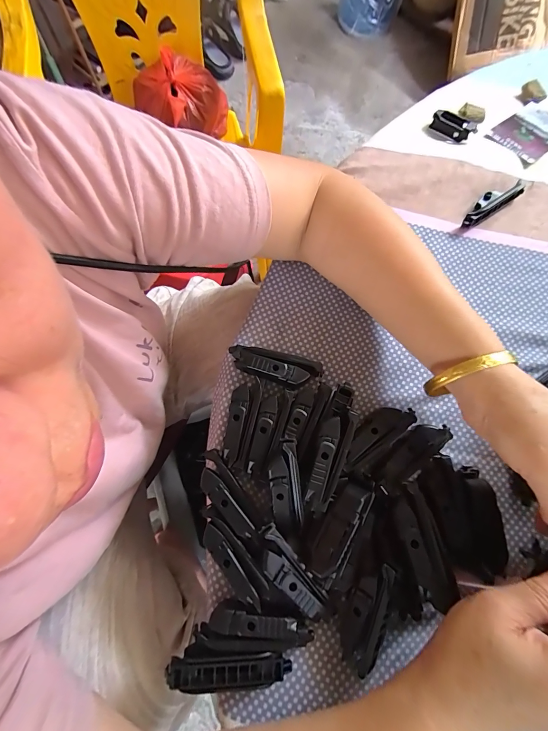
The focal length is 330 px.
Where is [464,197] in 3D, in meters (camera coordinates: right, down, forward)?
(0.200, -0.176, 0.342)

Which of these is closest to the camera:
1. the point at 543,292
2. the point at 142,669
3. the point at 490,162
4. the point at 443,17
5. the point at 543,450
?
the point at 543,450

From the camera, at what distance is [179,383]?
0.41 meters

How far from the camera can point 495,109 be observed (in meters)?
0.38

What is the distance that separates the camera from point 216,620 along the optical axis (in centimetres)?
22.4

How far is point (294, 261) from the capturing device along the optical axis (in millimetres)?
319

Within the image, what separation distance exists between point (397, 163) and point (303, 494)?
34.5cm

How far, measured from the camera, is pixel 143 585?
0.34m

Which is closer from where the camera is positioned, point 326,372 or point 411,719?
point 411,719

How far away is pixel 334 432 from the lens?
0.777 ft

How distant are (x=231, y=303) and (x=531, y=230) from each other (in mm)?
323

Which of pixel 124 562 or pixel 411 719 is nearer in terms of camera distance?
pixel 411 719

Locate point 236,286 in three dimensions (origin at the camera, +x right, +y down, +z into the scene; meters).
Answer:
(-0.042, -0.090, 0.371)

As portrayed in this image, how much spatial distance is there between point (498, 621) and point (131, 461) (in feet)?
0.95

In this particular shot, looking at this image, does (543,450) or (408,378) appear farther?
(408,378)

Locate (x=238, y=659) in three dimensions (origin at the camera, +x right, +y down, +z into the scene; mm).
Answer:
(-23, 194, 215)

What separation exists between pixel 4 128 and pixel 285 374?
218 mm

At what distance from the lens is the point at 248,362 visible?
0.890ft

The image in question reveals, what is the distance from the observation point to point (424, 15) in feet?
5.55

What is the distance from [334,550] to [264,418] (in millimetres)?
102

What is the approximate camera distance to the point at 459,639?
18.0 centimetres

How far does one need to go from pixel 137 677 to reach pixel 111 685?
20mm

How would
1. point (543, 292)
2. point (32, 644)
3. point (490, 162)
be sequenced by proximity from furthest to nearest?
1. point (490, 162)
2. point (543, 292)
3. point (32, 644)
